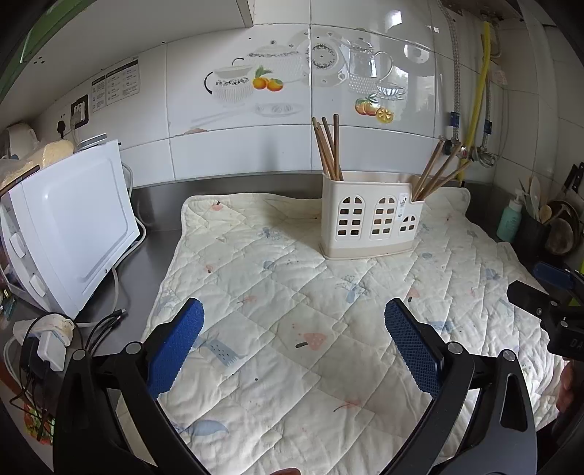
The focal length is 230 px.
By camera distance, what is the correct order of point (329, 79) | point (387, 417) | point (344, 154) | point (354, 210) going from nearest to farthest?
point (387, 417), point (354, 210), point (329, 79), point (344, 154)

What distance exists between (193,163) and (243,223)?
0.19 metres

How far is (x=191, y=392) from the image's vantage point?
0.18 meters

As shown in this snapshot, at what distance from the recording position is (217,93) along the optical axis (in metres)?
0.40

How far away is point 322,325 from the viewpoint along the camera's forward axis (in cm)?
27.2

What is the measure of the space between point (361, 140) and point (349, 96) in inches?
4.33

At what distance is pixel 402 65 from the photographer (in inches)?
14.94

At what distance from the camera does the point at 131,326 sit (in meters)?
0.26

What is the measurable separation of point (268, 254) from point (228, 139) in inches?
10.76

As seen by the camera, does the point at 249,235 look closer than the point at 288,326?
No

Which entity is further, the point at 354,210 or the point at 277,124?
the point at 277,124

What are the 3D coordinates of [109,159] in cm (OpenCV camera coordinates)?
(-38.0, -15.8, 32.4)

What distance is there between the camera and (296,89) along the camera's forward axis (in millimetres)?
411

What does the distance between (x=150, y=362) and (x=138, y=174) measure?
1.889 ft

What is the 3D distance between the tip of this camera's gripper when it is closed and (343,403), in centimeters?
15.2

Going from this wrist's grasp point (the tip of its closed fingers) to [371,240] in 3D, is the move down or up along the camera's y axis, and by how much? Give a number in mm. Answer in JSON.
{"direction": "up", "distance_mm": 27}

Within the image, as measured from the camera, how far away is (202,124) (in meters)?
0.43

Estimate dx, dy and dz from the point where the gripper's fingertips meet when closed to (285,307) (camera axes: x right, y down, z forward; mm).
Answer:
(-13, 63, 170)

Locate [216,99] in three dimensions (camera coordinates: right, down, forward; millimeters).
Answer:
(-170, -298, 404)

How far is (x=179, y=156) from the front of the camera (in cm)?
45.8

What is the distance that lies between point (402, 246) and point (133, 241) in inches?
24.21

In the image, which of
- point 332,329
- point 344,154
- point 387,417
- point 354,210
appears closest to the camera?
point 387,417

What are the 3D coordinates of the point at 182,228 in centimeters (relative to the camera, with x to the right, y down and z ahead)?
(-26.6, -1.9, 48.9)

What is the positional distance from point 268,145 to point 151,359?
1.574 ft

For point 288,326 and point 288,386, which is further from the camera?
point 288,326

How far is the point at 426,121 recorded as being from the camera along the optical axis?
17.87 inches

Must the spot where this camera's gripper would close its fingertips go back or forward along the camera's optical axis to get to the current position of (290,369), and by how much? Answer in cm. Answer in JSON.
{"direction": "forward", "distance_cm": 8.7}
